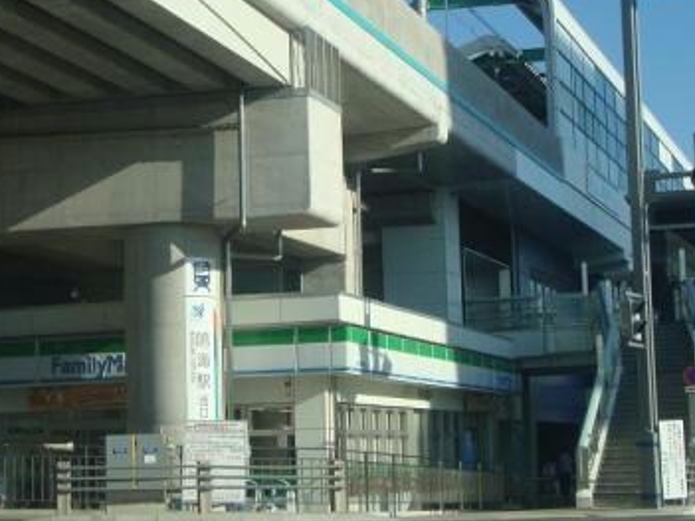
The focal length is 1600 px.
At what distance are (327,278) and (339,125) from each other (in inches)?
306

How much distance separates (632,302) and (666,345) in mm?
13298

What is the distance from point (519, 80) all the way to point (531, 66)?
29.5 inches

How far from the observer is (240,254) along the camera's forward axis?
129 ft

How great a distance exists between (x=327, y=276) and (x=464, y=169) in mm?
6481

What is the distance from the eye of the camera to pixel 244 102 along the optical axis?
3366cm

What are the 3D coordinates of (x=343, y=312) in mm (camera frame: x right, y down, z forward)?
(-90, 1156, 35967)

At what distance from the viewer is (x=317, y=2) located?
1342 inches

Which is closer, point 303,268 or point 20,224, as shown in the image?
point 20,224

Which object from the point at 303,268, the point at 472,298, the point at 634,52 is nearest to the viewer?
the point at 634,52

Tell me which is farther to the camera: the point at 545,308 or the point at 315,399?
the point at 545,308

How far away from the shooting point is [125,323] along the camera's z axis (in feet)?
116

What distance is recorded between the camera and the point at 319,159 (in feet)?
110

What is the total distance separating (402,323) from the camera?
39.7 metres

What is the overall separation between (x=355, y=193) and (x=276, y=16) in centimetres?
1179

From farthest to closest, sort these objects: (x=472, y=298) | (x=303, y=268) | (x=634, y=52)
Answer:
(x=472, y=298) > (x=303, y=268) > (x=634, y=52)

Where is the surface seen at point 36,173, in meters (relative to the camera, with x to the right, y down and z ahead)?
(-6.74, -1.89, 34.49)

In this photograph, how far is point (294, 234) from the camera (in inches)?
1545

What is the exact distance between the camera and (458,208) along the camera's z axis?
50.8m

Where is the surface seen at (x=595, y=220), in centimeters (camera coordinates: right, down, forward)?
(914, -146, 5933)

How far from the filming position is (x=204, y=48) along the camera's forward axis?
30542 mm

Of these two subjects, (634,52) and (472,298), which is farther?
(472,298)

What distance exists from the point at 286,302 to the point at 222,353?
202cm
